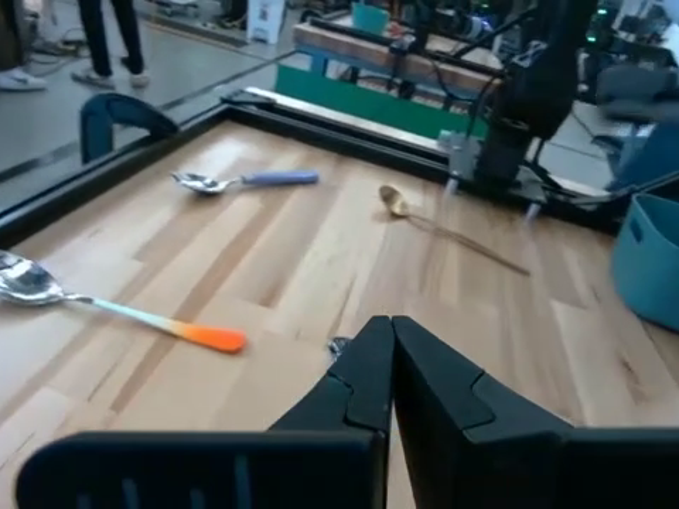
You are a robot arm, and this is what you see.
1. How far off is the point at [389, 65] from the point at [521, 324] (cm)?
135.4 centimetres
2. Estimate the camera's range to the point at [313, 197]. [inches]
19.3 inches
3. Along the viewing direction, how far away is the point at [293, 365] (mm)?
288 millimetres
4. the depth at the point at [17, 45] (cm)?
293.1 centimetres
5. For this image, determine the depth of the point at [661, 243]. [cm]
38.6 centimetres
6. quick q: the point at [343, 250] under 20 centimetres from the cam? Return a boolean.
false
